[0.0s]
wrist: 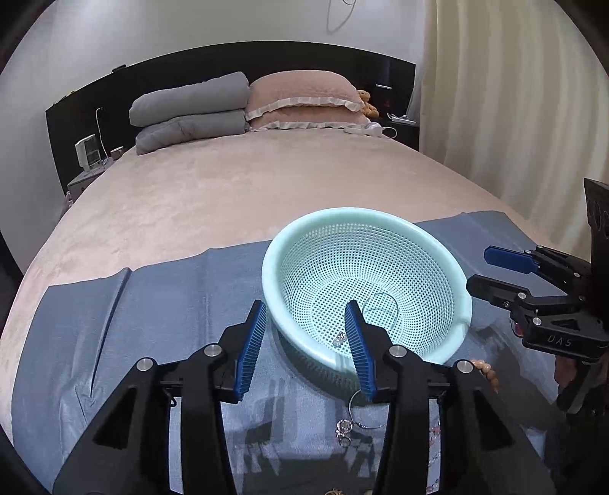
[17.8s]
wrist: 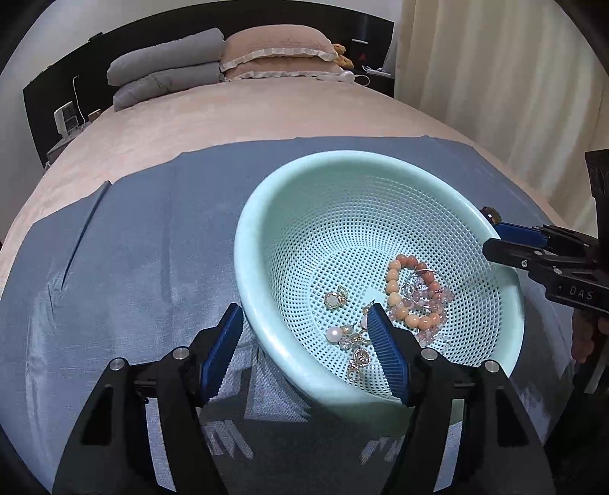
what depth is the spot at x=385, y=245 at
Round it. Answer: The camera is 23 cm from the spot at x=385, y=245.
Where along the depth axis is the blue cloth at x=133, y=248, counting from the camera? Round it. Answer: It's about 21 cm away.
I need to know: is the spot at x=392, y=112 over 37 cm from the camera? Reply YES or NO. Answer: YES.
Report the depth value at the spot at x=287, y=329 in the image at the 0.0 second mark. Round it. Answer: The camera is 16 cm from the spot at x=287, y=329 in the image at the 0.0 second mark.
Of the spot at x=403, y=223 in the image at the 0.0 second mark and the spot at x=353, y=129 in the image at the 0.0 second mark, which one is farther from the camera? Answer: The spot at x=353, y=129 in the image at the 0.0 second mark lies farther out.
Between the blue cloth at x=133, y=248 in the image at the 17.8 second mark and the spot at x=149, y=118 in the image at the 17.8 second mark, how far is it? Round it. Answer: Around 61 cm.
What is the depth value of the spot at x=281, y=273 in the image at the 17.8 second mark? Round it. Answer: 18 cm, roughly.
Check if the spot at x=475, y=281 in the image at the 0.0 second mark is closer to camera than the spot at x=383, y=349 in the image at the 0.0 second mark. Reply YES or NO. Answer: NO.
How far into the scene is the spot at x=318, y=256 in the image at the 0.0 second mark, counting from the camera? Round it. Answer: I'd estimate 29 cm.
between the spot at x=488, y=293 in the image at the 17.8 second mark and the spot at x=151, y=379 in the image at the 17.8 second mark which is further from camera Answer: The farther one is the spot at x=488, y=293 in the image at the 17.8 second mark.
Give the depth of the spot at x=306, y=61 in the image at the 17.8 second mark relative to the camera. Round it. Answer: Estimated at 101 cm.
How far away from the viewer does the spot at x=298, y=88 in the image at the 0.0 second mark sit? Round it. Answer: That's 103 cm.
